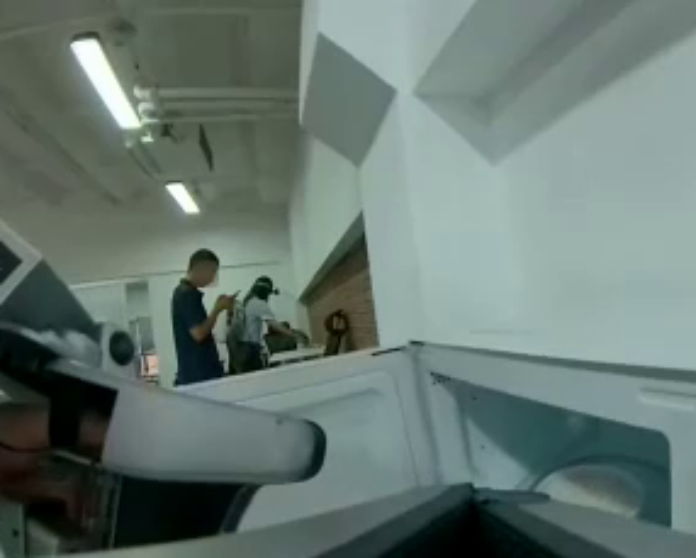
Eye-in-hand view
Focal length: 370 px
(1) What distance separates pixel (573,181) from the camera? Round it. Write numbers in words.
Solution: Forty-seven centimetres
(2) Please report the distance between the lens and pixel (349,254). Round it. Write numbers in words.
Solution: Two hundred nineteen centimetres
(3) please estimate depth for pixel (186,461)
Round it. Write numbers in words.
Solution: Eleven centimetres
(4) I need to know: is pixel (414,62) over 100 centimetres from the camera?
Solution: No
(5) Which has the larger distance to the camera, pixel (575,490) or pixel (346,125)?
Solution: Pixel (346,125)
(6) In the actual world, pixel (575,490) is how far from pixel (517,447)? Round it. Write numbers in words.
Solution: Fourteen centimetres
